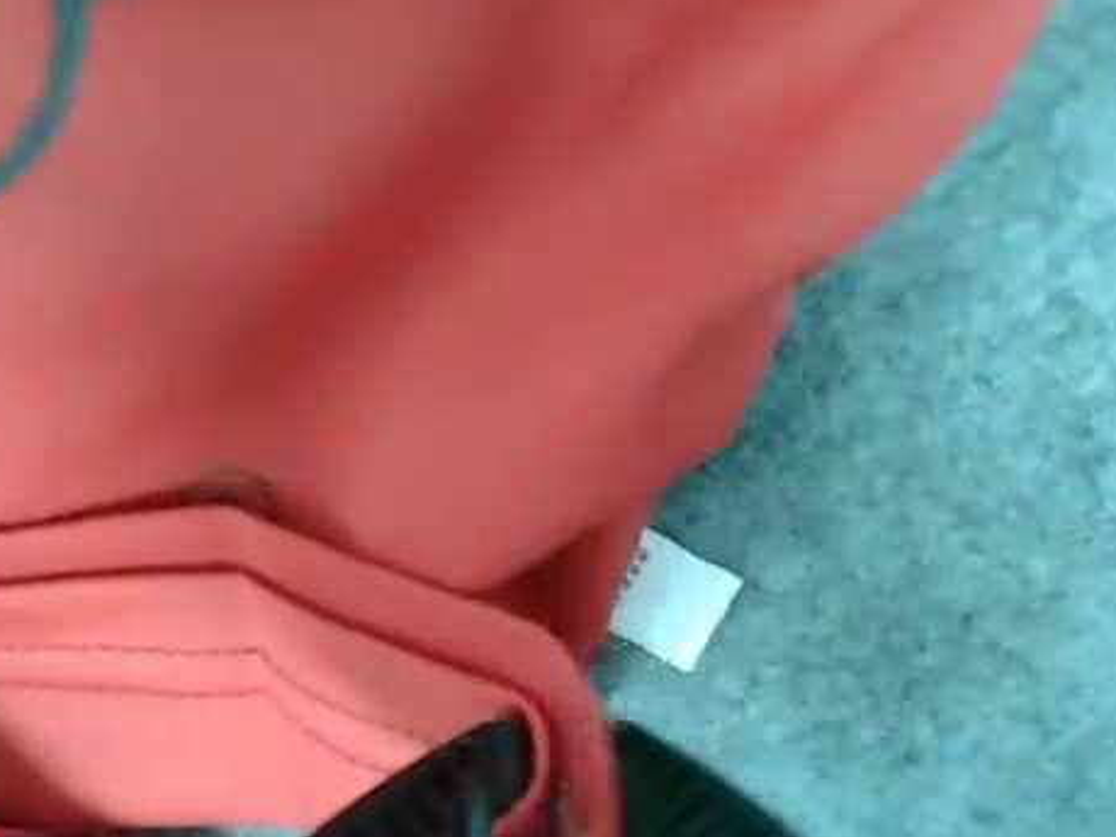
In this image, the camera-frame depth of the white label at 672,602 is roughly 0.14 metres.
